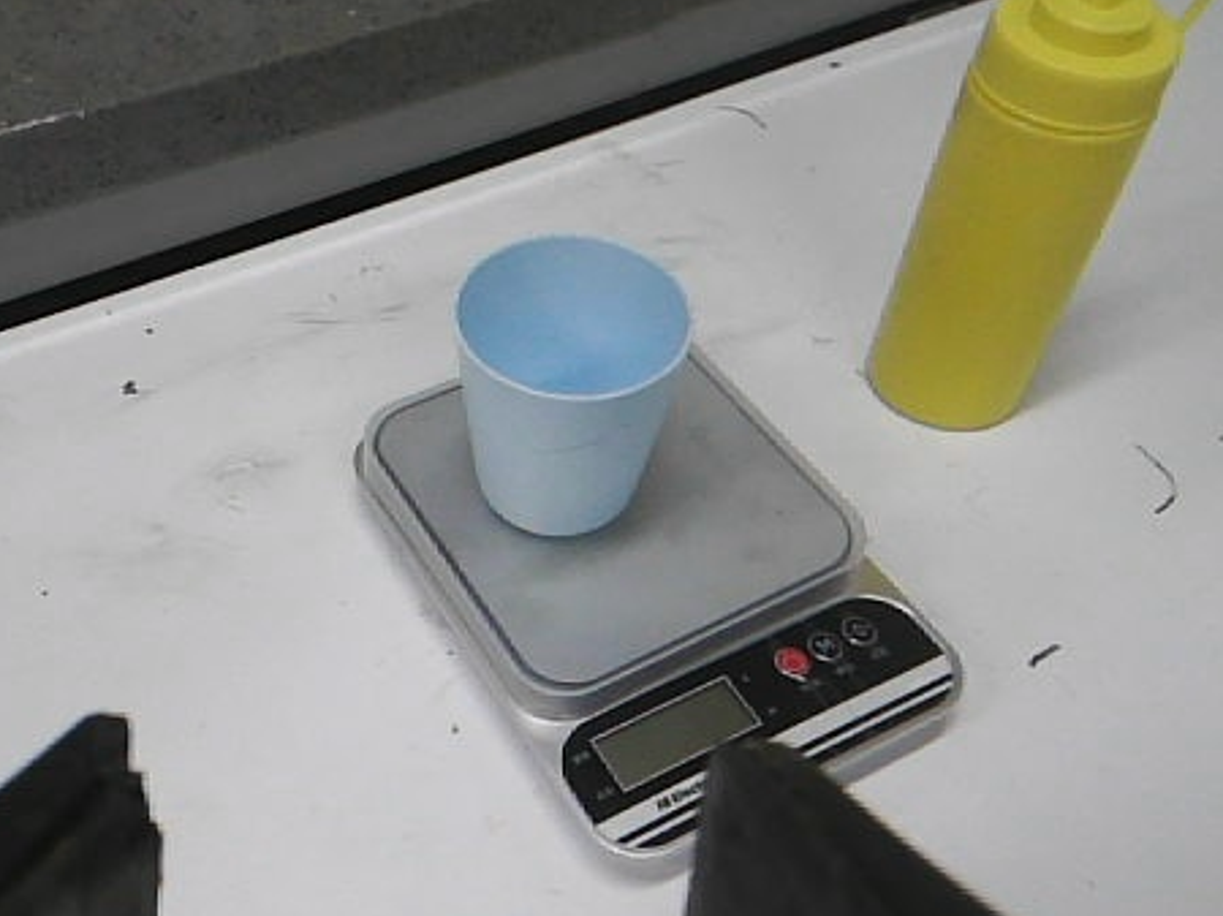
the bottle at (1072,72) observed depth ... 42.5 cm
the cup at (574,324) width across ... 6.4 cm
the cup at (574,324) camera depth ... 45.4 cm
